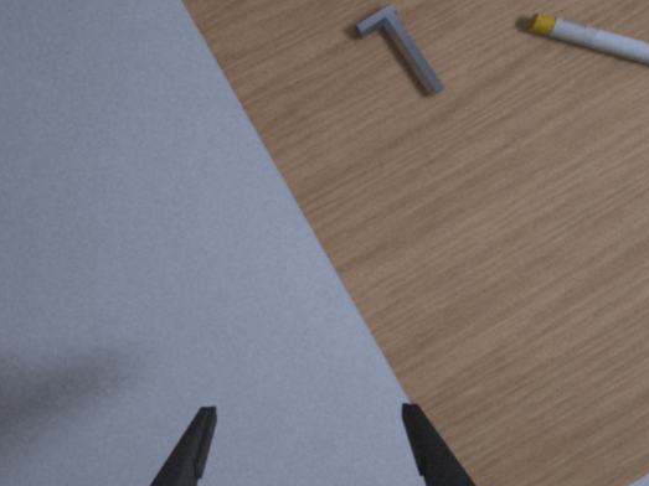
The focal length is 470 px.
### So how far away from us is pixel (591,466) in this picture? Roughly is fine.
~27cm.

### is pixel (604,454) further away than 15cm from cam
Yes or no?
Yes.

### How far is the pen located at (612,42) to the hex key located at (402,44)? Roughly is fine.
~12cm.

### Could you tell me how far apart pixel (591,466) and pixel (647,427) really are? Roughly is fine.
~4cm.

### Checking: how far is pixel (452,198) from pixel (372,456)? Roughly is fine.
~15cm.

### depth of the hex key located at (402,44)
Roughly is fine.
~27cm.

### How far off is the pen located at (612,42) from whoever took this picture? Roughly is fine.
~27cm.

